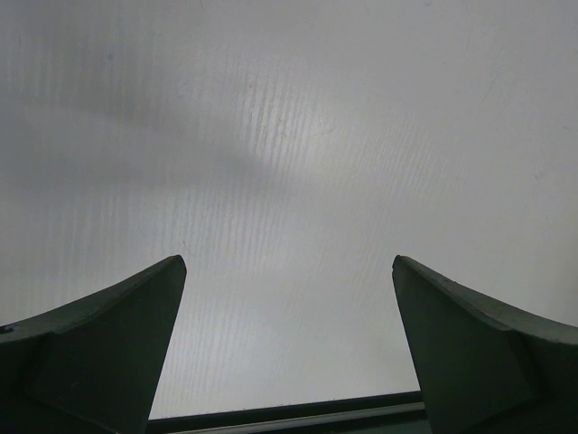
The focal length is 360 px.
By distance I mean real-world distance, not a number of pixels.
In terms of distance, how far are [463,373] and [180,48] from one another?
0.573 feet

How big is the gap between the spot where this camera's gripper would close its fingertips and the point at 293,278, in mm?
94

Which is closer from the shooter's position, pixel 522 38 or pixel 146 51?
pixel 146 51

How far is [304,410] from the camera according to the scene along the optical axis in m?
0.299

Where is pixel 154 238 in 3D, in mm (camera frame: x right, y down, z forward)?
(-77, 9, 199)

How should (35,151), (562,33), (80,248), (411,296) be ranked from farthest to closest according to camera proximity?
1. (562,33)
2. (80,248)
3. (35,151)
4. (411,296)

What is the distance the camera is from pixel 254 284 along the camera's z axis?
23.2cm

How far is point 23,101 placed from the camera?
6.11 inches

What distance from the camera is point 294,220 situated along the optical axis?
0.225m

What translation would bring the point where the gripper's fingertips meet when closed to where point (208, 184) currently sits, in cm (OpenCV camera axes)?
(-4.5, -3.8, 4.8)

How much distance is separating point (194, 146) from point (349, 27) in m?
0.105

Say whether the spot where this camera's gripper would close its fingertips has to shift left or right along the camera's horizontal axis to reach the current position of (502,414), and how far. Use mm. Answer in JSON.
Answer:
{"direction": "right", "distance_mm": 46}

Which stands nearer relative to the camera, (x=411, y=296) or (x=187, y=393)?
(x=411, y=296)

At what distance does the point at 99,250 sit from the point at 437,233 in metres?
0.231

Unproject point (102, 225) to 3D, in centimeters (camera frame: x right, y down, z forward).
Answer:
(-10.0, 0.2, 18.6)

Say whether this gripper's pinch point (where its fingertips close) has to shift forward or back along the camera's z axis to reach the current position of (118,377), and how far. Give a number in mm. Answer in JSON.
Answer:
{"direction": "back", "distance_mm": 55}

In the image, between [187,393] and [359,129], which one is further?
[187,393]

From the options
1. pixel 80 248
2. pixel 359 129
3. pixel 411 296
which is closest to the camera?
pixel 411 296

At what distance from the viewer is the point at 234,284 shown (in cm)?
22.7

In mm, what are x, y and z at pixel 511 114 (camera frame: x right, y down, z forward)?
(159, -78, 253)

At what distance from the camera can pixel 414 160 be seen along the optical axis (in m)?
0.239

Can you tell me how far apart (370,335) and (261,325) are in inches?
3.86

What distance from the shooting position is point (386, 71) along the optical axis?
8.19 inches

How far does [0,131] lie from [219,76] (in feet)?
0.335

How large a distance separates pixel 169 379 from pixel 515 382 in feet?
0.735

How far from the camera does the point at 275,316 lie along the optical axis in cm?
24.8

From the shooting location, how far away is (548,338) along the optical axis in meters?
0.064
